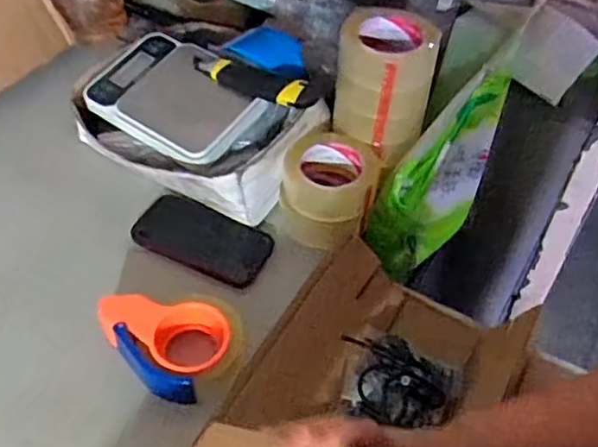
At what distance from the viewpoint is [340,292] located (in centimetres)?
75.3

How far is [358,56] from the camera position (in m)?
0.749

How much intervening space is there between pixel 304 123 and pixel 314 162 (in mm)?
52

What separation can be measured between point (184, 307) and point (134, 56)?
37.1 cm

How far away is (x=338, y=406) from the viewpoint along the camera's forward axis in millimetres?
696

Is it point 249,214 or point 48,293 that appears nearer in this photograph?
point 48,293

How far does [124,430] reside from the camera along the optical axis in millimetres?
652

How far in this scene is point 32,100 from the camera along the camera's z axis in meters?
0.913

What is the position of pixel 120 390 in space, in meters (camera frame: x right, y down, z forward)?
(-0.183, 0.172, 0.673)

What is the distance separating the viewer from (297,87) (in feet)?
2.552

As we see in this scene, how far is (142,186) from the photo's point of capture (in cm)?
83.0

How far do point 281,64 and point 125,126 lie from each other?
0.706ft

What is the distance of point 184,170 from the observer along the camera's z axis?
77.8 centimetres

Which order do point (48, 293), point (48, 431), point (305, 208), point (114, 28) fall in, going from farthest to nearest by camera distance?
point (114, 28)
point (305, 208)
point (48, 293)
point (48, 431)

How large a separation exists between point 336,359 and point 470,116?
0.315 metres

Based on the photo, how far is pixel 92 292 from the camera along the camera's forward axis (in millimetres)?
726

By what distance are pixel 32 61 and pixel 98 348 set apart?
567 mm

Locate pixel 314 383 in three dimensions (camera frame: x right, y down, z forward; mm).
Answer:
(17, 170, 695)

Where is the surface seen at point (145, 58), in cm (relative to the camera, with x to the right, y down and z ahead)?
(-20.3, -21.9, 86.7)

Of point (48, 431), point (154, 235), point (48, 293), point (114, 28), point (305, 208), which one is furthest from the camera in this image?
point (114, 28)

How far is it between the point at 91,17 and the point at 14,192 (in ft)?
1.278

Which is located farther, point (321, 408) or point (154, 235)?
point (154, 235)
